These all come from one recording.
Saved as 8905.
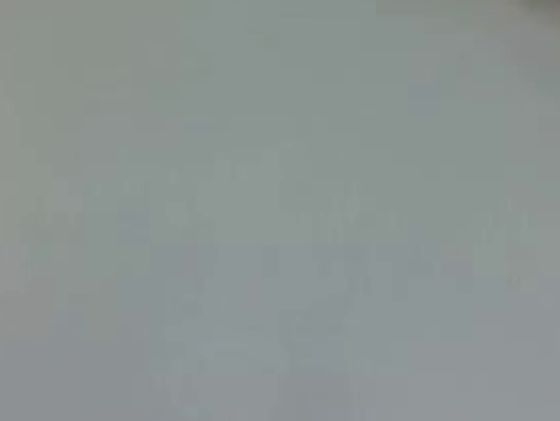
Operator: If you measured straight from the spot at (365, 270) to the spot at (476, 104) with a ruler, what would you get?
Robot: 9.9 centimetres
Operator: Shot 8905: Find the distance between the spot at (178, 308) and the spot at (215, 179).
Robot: 6.5 centimetres
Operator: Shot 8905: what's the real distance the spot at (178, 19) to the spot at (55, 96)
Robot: 7.1 centimetres
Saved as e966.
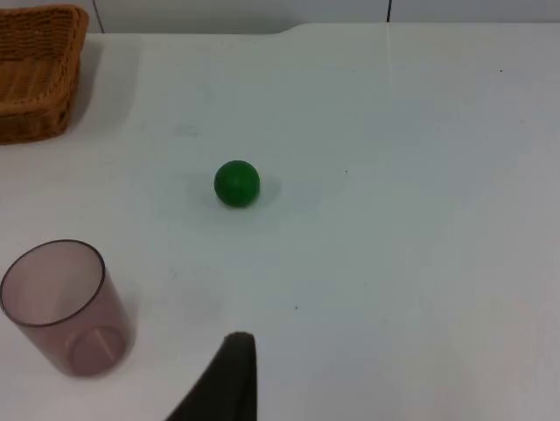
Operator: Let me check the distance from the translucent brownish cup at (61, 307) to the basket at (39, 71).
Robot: 39.2 centimetres
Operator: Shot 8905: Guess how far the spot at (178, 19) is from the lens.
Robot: 57.2 centimetres
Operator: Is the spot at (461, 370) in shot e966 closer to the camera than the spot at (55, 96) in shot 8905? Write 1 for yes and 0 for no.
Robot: 1
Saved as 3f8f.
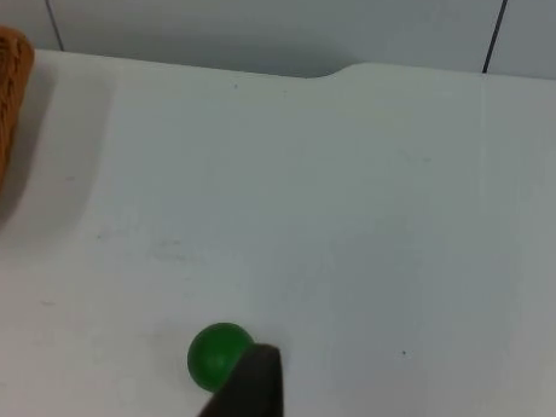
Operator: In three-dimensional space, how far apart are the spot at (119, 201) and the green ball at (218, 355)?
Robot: 18.0 centimetres
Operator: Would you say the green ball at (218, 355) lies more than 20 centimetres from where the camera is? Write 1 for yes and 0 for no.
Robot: 1
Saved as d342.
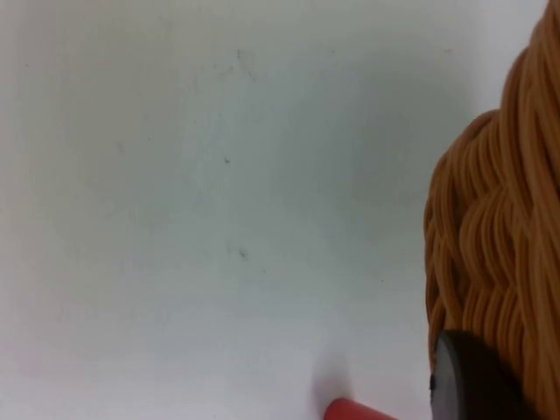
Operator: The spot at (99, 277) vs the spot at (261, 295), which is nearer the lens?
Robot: The spot at (99, 277)
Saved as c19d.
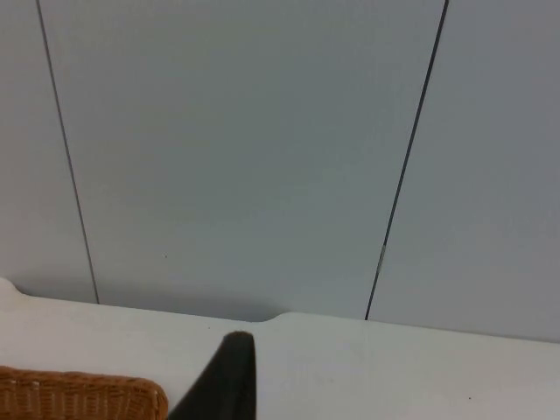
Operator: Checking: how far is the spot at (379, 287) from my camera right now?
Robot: 74.5 centimetres
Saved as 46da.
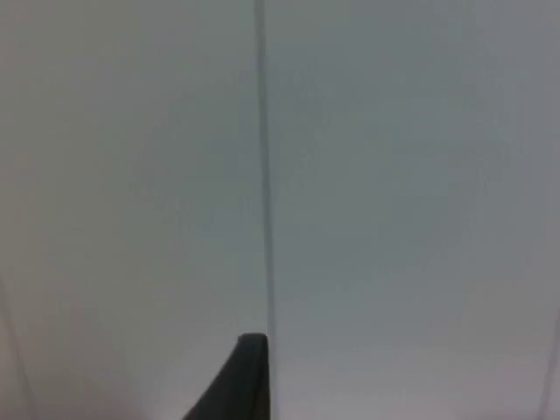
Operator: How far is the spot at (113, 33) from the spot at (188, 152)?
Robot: 14.4 centimetres
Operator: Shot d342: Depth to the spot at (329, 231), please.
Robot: 37.6 centimetres
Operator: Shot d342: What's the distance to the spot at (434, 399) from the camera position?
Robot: 11.4 centimetres
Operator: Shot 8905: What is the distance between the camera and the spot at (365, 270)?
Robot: 48.0 centimetres
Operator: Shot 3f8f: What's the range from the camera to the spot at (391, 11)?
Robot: 63.5 centimetres
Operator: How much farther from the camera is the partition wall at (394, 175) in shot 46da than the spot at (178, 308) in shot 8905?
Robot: 13.9 centimetres
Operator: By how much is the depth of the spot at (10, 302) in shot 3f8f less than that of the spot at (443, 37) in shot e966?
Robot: 17.8 centimetres
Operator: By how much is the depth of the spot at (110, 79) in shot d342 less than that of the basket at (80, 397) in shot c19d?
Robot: 27.7 centimetres
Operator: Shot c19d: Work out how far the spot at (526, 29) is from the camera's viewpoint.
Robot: 50.7 centimetres
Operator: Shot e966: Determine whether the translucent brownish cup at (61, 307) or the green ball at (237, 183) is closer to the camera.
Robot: The translucent brownish cup
